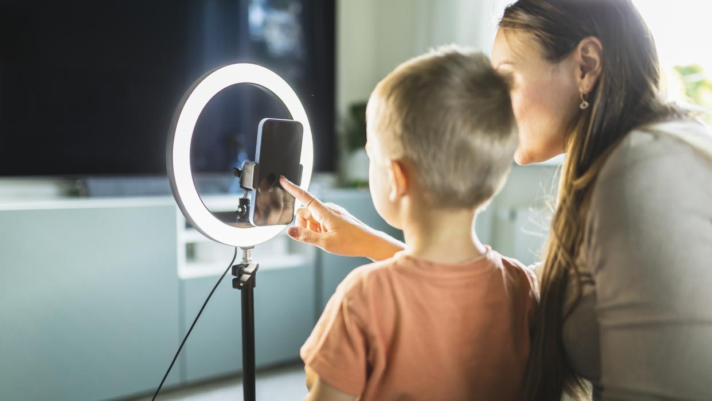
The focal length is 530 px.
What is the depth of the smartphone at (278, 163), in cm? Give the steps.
Edges: (281, 119), (273, 225)
Real size across the line of sight ≈ 15.9 cm
Apparent size = √((281 − 273)² + (225 − 119)²) = 106 px
Distance = focal length × real size / apparent size = 530 × 15.9 / 106 = 79.5 cm
